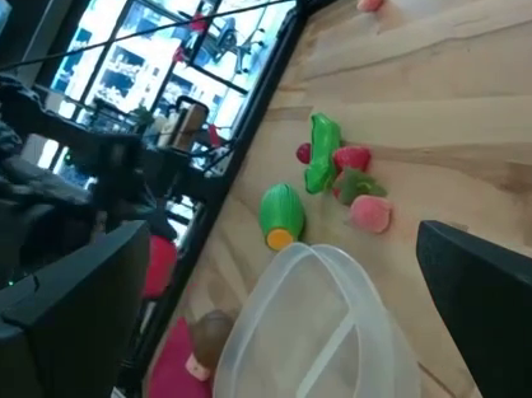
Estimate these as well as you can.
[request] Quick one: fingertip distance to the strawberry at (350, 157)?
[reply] Something like 28 cm.
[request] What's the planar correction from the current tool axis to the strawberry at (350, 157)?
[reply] Go 7 cm to the right and 7 cm down.
